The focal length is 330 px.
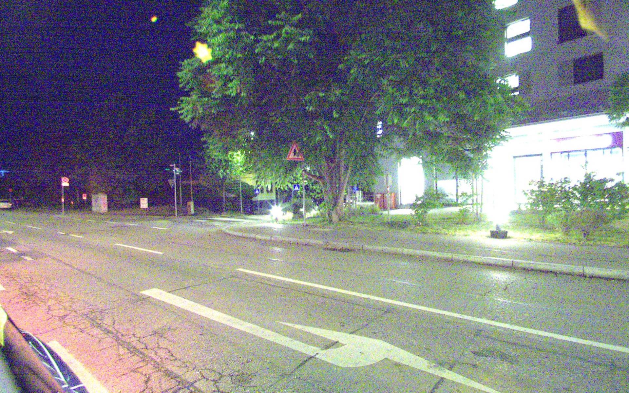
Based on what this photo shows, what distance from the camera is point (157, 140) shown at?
105 feet

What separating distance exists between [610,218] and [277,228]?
9.52 metres

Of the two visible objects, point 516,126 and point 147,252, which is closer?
point 147,252

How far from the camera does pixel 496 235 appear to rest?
8733mm

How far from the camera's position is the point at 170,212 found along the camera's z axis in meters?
31.5

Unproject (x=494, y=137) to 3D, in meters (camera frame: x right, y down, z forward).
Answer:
(6.29, -1.92, 11.14)

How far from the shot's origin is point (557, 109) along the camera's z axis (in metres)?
17.2

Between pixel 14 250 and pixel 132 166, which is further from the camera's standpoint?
pixel 132 166

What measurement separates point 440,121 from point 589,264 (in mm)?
4473

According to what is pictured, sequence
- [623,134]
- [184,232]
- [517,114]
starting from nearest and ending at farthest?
[517,114] < [184,232] < [623,134]

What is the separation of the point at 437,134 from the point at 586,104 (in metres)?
10.3

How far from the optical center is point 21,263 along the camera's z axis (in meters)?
7.37

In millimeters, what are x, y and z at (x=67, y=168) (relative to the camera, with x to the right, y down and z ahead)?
(-27295, -2975, 36894)

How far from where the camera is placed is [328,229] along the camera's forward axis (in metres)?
11.3

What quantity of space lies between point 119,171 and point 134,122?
4700 mm

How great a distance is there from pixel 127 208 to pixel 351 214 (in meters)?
23.3

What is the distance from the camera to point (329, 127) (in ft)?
30.7

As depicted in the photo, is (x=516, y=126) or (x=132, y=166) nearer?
(x=516, y=126)

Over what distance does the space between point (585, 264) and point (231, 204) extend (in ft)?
118

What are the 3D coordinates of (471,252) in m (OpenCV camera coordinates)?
(3.48, 1.20, 7.02)

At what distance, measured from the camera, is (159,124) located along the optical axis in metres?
30.9

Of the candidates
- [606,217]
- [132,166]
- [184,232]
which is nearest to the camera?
[606,217]

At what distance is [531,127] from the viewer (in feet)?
53.5
